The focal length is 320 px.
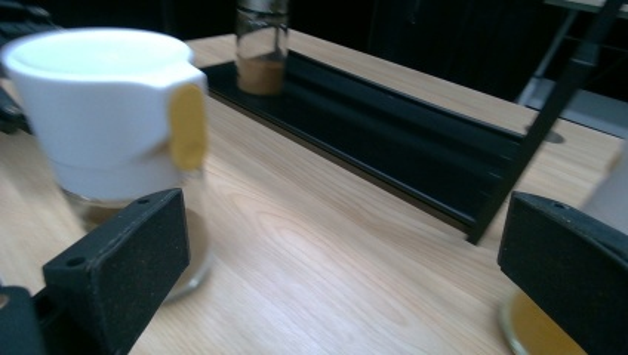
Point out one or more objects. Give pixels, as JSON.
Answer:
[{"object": "white-lidded jar", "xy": [111, 111]}]

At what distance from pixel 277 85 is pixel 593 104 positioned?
1717 mm

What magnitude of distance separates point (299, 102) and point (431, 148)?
14.2 centimetres

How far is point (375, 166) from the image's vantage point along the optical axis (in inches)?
10.39

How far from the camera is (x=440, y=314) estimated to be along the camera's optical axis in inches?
6.62

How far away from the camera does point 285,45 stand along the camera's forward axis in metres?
0.346

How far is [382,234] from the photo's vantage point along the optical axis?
0.209 metres

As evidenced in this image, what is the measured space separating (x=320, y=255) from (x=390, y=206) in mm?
71

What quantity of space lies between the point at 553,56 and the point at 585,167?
164.6 cm

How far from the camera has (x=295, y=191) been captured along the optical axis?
0.234m

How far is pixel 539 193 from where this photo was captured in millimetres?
268

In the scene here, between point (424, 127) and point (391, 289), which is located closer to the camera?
point (391, 289)

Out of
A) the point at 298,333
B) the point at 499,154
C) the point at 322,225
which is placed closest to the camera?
the point at 298,333

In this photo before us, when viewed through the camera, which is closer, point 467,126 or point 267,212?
point 267,212

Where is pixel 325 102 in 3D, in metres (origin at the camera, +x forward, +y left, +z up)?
(0.352, -0.013, 0.084)

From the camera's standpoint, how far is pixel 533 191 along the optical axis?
26.8 centimetres

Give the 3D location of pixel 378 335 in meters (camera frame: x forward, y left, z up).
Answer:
(0.155, -0.032, -0.076)

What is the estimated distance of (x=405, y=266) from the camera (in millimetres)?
191
